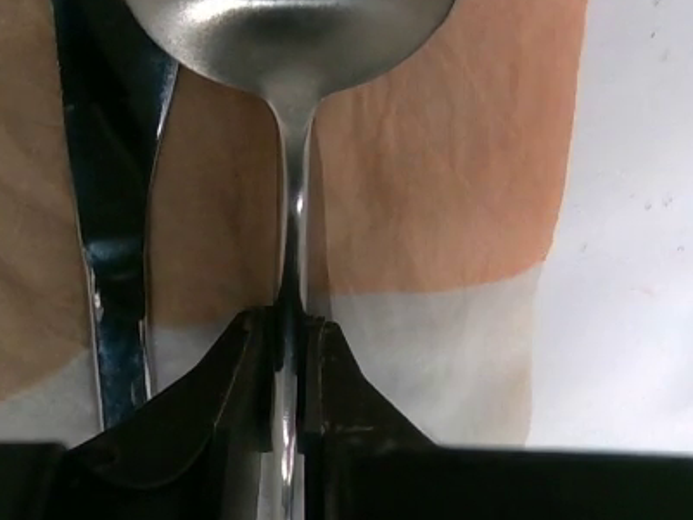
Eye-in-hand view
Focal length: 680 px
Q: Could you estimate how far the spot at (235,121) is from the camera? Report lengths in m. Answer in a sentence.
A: The spot at (235,121) appears at a camera distance of 0.120 m.
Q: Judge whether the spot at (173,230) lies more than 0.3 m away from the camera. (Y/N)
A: N
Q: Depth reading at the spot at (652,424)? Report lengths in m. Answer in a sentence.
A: The picture puts the spot at (652,424) at a depth of 0.279 m.
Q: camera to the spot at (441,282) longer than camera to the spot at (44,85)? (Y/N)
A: Y
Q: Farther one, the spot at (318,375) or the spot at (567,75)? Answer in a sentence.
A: Of the spot at (318,375) and the spot at (567,75), the more remote from the camera is the spot at (567,75).
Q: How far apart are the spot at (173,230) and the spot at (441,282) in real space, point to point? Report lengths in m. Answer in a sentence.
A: As the crow flies, the spot at (173,230) to the spot at (441,282) is 0.073 m.
